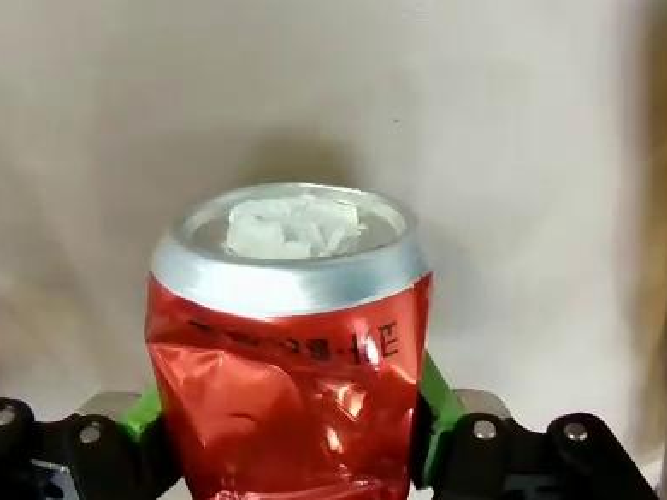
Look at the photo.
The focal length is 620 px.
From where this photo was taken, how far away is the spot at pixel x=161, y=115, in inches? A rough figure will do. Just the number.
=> 5
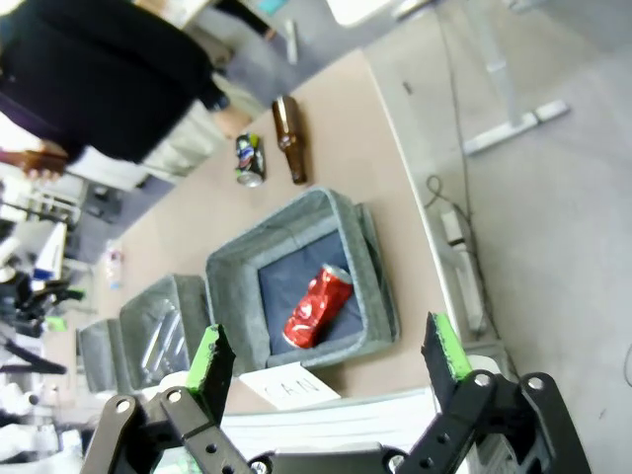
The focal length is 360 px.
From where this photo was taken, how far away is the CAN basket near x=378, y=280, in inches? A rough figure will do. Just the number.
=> 19
